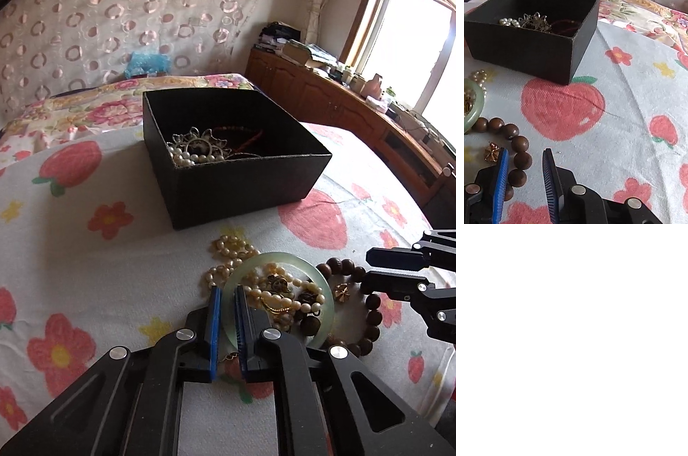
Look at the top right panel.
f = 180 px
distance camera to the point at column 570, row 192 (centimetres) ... 7.9
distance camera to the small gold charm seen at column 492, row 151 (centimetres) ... 13.0
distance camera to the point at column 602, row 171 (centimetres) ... 13.9
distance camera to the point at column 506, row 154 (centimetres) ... 10.1
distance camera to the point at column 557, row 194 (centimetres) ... 7.8
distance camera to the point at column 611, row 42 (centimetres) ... 23.6
